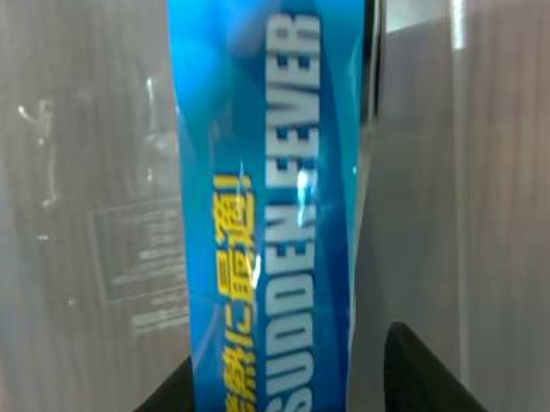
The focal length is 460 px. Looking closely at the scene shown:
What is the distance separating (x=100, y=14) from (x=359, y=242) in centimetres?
11.9

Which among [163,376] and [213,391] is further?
[163,376]

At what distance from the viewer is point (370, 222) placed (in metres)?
0.178

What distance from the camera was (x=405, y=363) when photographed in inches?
2.99

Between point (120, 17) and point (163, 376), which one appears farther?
point (163, 376)

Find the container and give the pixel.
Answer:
(34, 152)

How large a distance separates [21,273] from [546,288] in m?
0.227

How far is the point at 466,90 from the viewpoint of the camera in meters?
0.185

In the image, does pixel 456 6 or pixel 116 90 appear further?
pixel 456 6

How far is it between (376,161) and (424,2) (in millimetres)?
65

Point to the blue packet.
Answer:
(267, 194)

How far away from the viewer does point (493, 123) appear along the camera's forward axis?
0.193m

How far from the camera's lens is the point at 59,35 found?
0.133 metres

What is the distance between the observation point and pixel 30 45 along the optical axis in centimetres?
13.1

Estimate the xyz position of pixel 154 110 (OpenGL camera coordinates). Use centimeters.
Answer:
(-3.7, 3.0, -14.4)

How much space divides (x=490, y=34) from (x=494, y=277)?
0.109 m

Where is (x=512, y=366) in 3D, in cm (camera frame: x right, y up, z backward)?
(11.8, -8.0, -21.9)

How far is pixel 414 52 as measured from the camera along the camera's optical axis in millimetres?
174

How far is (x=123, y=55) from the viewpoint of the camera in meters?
0.139
